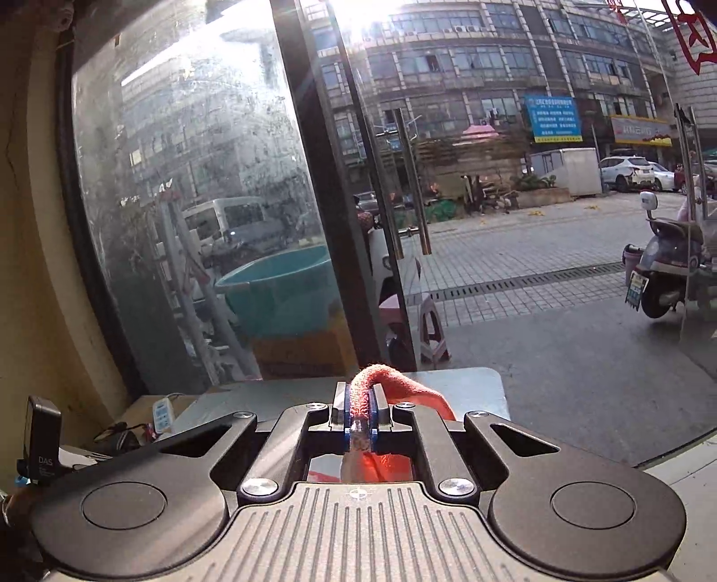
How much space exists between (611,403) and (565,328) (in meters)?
0.878

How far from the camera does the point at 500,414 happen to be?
1.558 feet

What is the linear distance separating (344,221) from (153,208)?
1.629ft

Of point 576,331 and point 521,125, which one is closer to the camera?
point 576,331

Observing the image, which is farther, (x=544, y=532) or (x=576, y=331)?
(x=576, y=331)

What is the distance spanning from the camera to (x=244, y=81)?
548 mm

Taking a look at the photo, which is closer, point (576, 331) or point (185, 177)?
point (185, 177)

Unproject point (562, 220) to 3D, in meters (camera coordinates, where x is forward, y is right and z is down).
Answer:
(4.650, 3.353, -1.487)

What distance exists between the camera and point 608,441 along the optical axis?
1094 mm

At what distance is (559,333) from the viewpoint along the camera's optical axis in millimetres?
2050

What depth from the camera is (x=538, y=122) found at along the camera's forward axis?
438.8cm

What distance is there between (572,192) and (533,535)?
6.383 meters

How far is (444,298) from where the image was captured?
10.588ft

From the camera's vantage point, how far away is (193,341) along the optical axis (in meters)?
0.816

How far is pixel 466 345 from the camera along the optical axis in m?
2.296

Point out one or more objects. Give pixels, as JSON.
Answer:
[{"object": "towel", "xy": [386, 381]}]

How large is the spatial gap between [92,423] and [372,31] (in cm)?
614.9

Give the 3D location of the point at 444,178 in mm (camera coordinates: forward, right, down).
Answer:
(5321, 1480, -2265)
